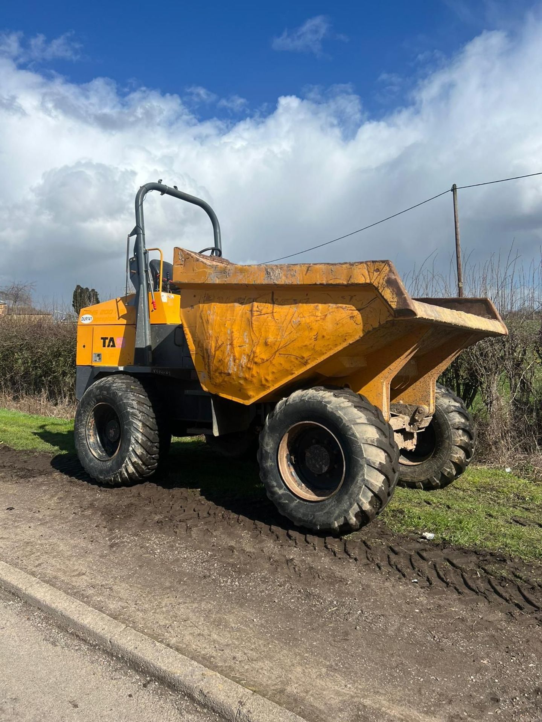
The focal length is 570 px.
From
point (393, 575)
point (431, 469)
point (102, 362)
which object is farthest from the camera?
point (102, 362)

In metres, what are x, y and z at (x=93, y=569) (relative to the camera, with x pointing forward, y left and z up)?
(4.00, 1.24, -1.46)

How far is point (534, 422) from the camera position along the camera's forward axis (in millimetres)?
7250

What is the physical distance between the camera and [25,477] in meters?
6.86

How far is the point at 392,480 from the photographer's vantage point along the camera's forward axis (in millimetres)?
4301

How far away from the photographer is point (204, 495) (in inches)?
229

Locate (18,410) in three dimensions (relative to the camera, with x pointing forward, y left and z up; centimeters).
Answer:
(1408, 621, -122)

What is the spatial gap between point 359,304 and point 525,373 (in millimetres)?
4086

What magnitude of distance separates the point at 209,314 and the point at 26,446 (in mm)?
5192

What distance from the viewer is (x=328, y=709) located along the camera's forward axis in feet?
8.13

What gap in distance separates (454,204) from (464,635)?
13634mm

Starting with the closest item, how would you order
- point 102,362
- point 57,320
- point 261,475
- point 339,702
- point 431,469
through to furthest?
1. point 339,702
2. point 261,475
3. point 431,469
4. point 102,362
5. point 57,320

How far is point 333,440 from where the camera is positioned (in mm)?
4672

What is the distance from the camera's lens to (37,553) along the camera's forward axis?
14.1ft

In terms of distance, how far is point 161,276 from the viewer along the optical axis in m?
6.32

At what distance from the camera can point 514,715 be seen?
2438mm

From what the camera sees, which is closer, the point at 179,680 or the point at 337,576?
the point at 179,680

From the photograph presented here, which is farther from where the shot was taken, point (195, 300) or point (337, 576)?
point (195, 300)

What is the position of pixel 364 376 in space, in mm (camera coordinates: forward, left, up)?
(5020, -822, -140)

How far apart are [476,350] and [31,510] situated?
5643 millimetres

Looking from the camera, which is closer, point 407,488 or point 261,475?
point 261,475

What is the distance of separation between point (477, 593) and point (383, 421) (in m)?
1.40

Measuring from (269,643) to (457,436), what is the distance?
11.3ft
